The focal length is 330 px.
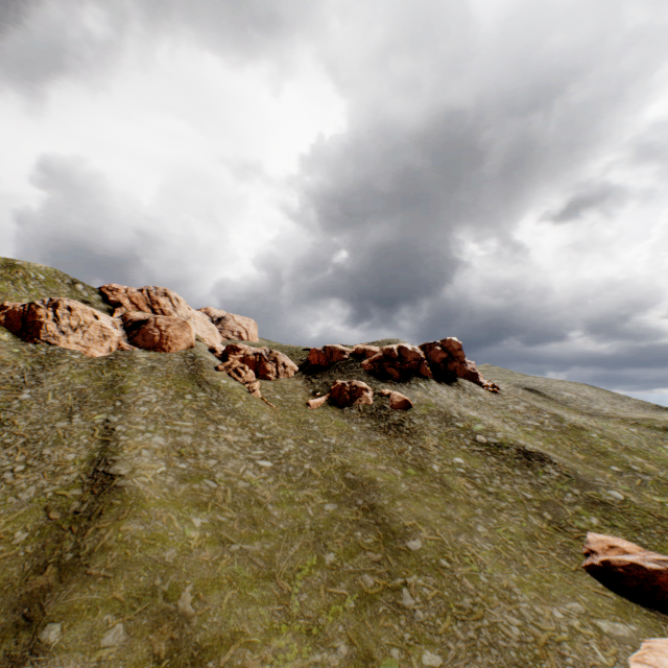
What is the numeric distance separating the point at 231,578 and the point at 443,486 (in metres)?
20.4

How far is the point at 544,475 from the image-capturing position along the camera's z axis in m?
34.9

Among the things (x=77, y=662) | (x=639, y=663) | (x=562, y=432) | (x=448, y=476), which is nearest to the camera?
(x=77, y=662)

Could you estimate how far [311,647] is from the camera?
17281 millimetres

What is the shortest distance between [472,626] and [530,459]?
75.7ft

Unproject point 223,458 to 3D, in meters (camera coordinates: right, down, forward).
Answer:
(-10.24, 11.60, 31.06)

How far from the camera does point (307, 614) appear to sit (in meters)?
19.0

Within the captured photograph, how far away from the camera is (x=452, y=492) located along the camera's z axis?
31375 millimetres

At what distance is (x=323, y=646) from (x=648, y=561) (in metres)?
23.9

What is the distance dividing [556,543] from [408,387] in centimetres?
2659

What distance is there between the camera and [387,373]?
53.5 meters

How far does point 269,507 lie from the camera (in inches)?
1049

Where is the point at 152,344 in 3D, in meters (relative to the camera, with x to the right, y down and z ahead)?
(-27.21, 1.65, 50.19)

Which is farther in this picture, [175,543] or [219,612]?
[175,543]

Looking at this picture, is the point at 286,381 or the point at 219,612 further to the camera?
the point at 286,381

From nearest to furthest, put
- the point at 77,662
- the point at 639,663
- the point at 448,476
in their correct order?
the point at 77,662
the point at 639,663
the point at 448,476

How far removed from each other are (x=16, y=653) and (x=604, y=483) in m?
46.2

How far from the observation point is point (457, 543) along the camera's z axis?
24.6m

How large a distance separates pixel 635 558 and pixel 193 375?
153 ft

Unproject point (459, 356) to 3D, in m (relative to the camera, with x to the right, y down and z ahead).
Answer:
(22.85, 4.08, 60.69)

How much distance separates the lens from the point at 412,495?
98.2ft

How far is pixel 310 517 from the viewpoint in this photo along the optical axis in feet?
86.5
